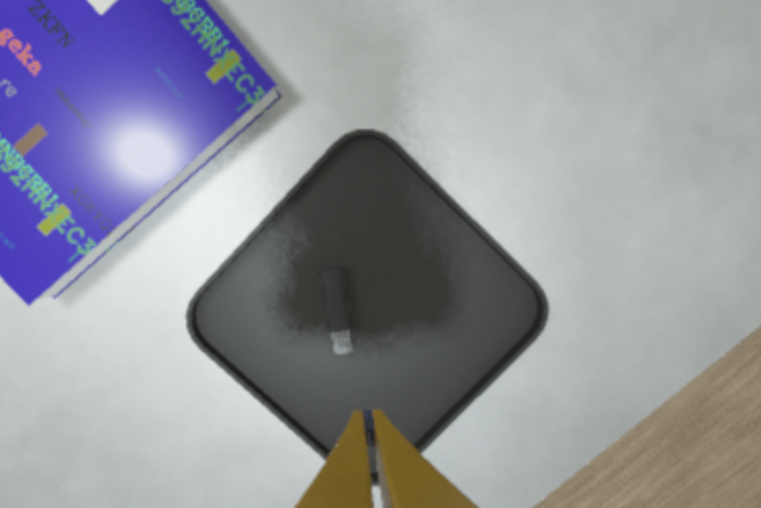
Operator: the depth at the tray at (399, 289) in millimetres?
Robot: 281 mm.
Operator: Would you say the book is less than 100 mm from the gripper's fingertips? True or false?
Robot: False.
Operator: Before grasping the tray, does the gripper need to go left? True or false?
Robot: False.
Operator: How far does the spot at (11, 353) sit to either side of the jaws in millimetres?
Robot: 232 mm left.
